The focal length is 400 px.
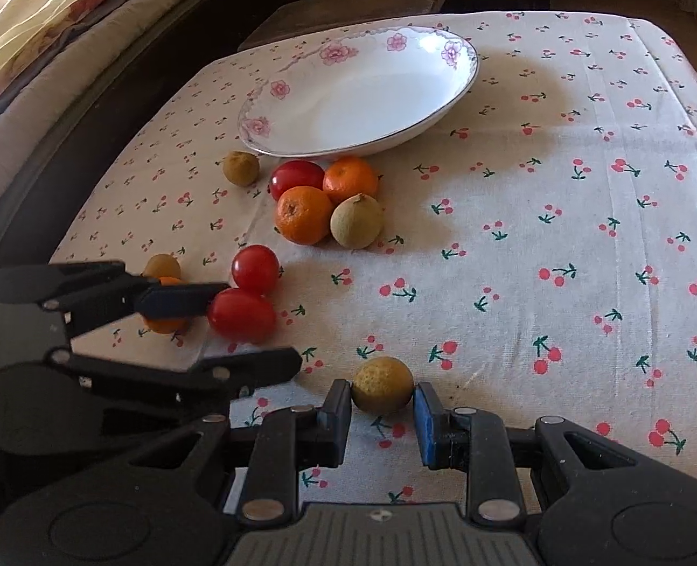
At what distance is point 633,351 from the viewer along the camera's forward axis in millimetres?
141

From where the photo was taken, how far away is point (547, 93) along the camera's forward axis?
24.1 cm

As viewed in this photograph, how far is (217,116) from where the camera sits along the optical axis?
37.3 centimetres

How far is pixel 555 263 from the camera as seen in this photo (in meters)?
0.177

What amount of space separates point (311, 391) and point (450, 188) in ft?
0.446

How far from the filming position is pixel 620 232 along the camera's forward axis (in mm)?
171

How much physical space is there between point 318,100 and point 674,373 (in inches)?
12.36

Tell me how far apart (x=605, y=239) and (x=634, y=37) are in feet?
0.852

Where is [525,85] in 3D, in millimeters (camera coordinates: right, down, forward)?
(130, -151, 254)

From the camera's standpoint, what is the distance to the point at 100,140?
0.412 m

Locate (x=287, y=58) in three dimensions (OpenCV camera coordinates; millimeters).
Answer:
(-73, -257, 407)

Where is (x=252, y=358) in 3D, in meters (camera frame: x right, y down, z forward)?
(-0.041, 0.031, 0.164)

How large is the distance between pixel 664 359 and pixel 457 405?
0.320 feet

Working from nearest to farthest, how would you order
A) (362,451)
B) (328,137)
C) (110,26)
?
(362,451) → (328,137) → (110,26)

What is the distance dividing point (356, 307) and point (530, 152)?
0.465ft

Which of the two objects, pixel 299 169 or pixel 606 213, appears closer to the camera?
pixel 606 213

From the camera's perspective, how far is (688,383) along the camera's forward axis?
0.402ft

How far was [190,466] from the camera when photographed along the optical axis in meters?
0.066

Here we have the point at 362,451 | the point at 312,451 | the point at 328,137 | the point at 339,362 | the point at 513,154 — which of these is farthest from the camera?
the point at 328,137

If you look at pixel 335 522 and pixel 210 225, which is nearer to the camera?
pixel 335 522

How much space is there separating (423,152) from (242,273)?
13.5 centimetres

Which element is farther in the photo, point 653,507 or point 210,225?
point 210,225

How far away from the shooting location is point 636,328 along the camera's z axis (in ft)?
0.476
